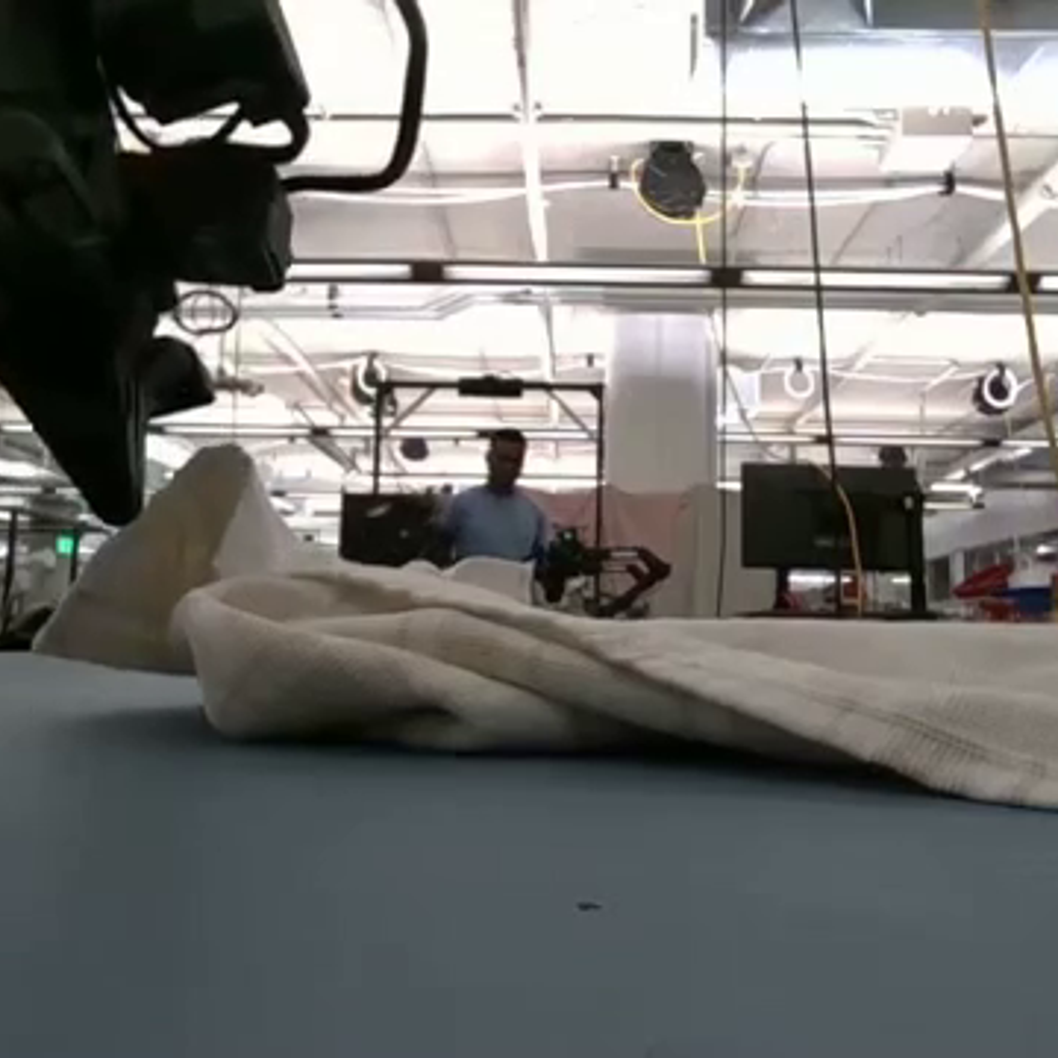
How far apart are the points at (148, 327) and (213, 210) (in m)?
0.048
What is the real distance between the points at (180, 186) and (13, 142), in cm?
8.1
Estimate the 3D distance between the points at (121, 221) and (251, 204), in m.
0.044
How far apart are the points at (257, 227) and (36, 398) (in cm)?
9.7
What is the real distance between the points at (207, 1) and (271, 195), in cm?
7.4
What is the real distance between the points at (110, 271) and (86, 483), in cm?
7.3
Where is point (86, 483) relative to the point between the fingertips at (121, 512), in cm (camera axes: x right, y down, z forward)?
-1.0, -1.0, -0.6
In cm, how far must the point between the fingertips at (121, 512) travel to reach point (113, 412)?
3.5
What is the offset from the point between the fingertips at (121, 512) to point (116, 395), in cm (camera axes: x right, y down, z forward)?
0.0, -4.1, -0.4
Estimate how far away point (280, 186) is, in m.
0.363
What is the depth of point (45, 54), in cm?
35.5
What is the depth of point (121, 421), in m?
0.333
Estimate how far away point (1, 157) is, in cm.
26.7
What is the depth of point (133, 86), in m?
0.373
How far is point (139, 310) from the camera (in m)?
0.334
